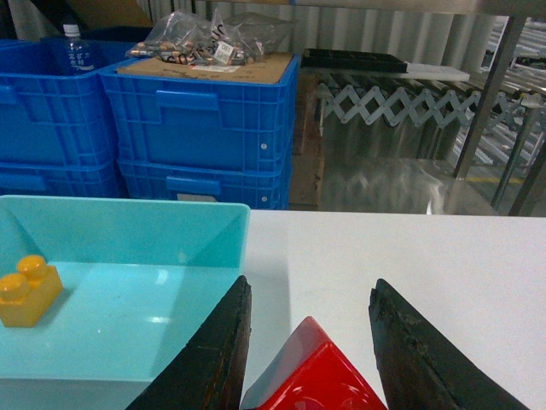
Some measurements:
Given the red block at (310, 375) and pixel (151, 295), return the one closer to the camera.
red block at (310, 375)
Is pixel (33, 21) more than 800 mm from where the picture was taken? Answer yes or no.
yes
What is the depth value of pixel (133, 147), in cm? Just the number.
63.2
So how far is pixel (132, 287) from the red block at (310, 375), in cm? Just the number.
40.3
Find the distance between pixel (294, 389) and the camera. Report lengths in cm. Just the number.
7.8
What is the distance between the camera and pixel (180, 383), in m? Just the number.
0.063
